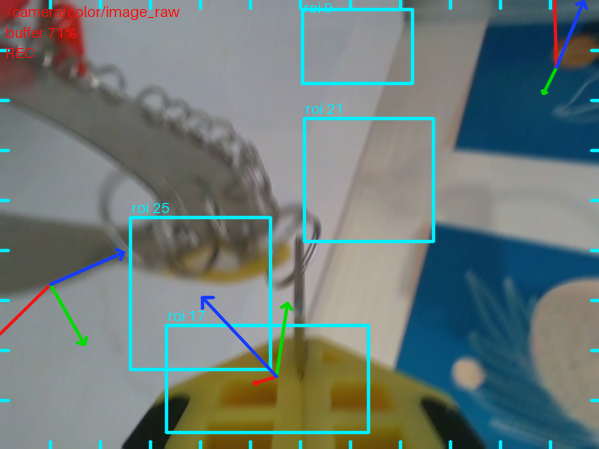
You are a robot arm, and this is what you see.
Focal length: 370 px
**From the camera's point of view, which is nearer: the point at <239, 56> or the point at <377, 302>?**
the point at <239, 56>

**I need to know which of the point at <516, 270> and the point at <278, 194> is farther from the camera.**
the point at <516, 270>

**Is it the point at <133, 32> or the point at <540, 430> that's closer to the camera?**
the point at <133, 32>

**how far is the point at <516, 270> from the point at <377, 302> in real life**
18.7 cm

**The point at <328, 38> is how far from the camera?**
41.6 cm

